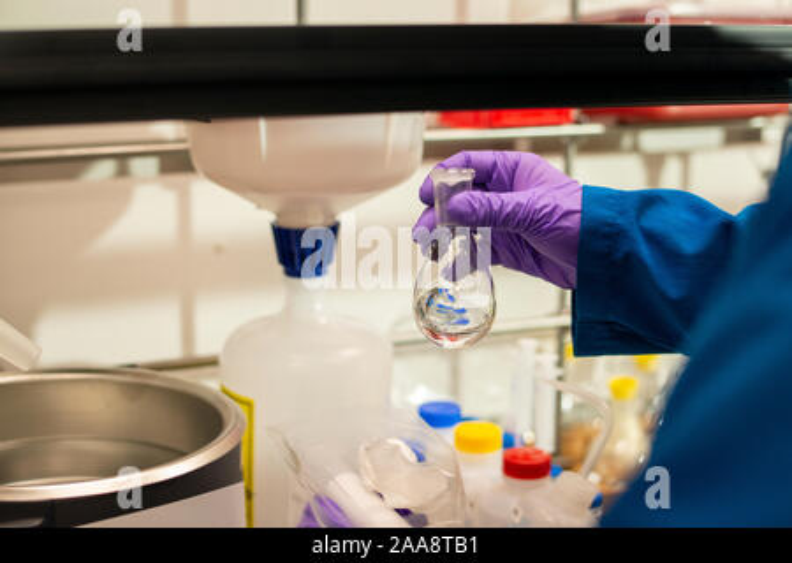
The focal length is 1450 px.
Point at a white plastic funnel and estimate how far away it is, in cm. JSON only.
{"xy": [308, 160], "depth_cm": 126.5}
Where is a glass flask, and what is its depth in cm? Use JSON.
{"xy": [454, 273], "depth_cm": 101.5}
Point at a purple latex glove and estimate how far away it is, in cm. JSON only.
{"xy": [518, 212], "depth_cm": 120.1}
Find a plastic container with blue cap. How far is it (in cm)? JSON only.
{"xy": [298, 368], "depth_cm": 145.9}
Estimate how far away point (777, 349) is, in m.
0.70
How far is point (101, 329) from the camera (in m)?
1.80
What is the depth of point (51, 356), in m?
1.77
